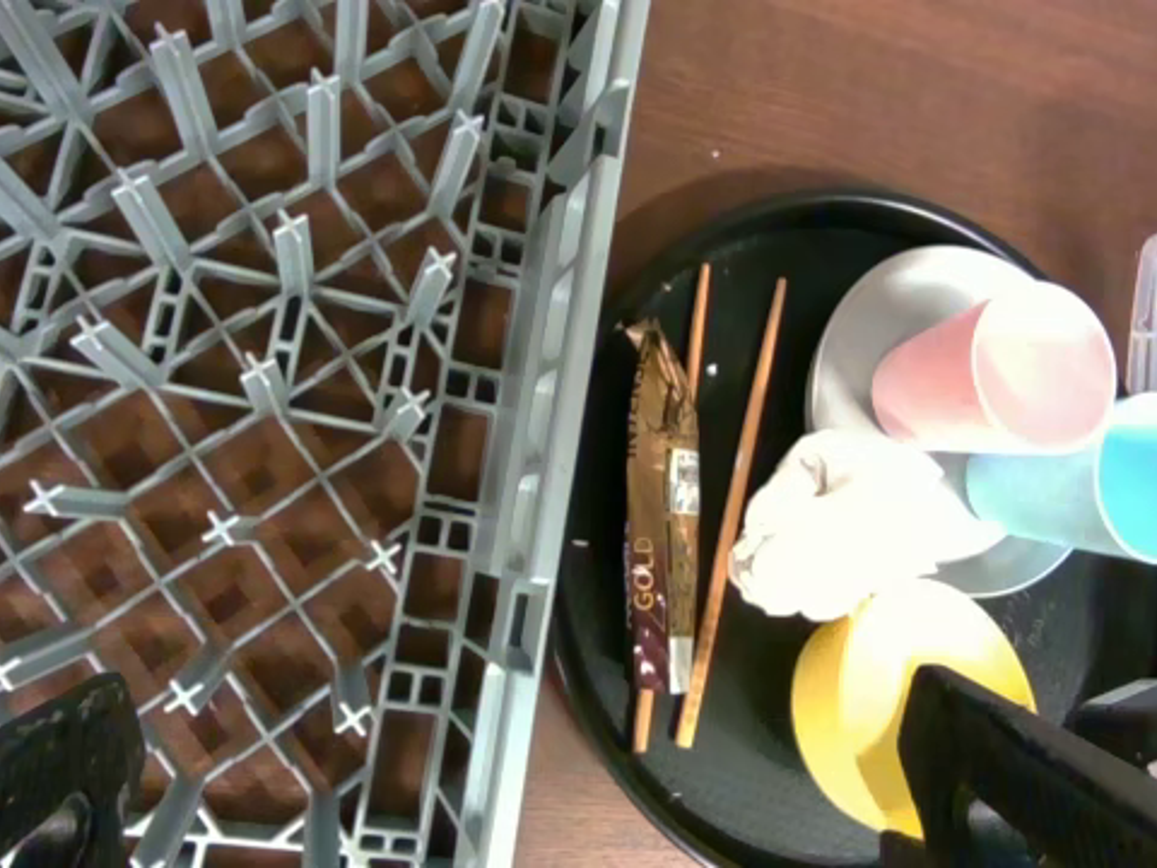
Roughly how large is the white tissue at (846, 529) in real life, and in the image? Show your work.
Physical size ≈ 9.5 cm
Edge pixels: (795, 613), (899, 445)
Size in pixels = √((899 - 795)² + (613 - 445)²) = 198 px
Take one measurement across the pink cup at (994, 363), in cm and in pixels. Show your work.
Physical size ≈ 6.6 cm
Edge pixels: (994, 300), (994, 452)
Size in pixels = 452 - 300 = 152 px
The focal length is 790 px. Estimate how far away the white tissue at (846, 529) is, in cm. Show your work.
Distance = focal length × physical size / size in pixels = 790 × 9.5 / 198 = 37.9 cm
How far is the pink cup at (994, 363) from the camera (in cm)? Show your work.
Distance = focal length × physical size / size in pixels = 790 × 6.6 / 152 = 34.3 cm
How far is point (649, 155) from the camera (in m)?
0.41
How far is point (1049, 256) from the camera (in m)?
0.47
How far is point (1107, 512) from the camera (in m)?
0.35
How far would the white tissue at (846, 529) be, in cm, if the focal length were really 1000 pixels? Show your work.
Distance = focal length × physical size / size in pixels = 1000 × 9.5 / 198 = 48.0 cm
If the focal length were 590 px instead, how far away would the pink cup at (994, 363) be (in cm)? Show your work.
Distance = focal length × physical size / size in pixels = 590 × 6.6 / 152 = 25.6 cm
